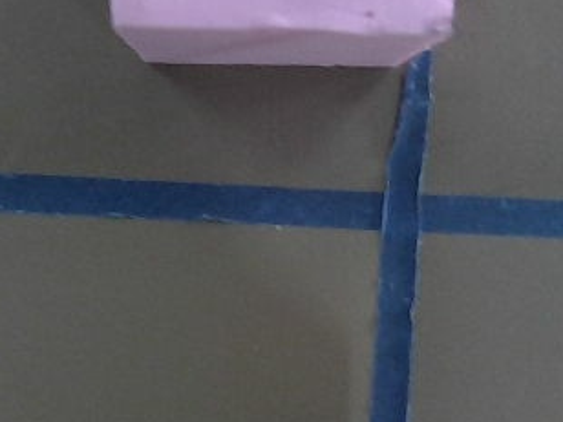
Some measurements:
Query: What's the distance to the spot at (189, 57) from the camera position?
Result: Seen from the camera, the spot at (189, 57) lies at a depth of 0.197 m.
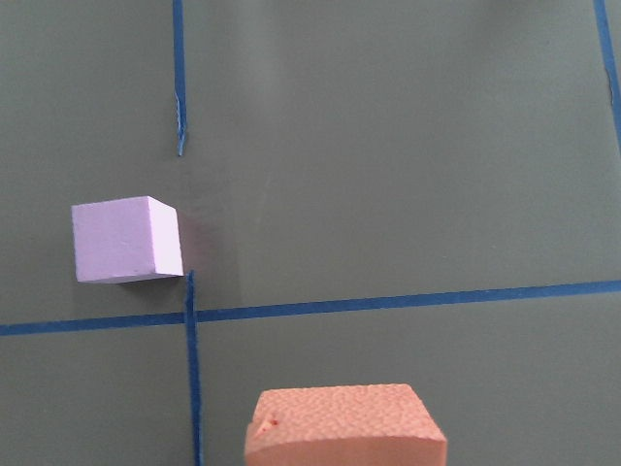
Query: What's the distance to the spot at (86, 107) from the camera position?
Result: Seen from the camera, the spot at (86, 107) lies at a depth of 0.426 m.
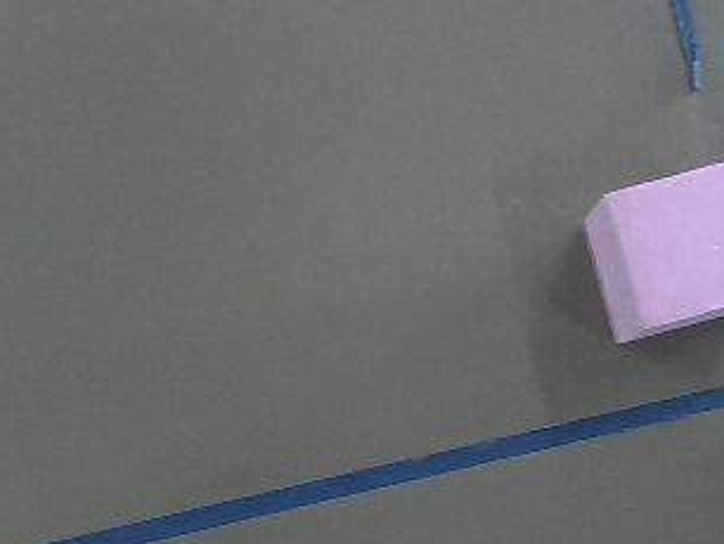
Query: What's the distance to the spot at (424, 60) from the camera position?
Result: Seen from the camera, the spot at (424, 60) lies at a depth of 0.528 m.
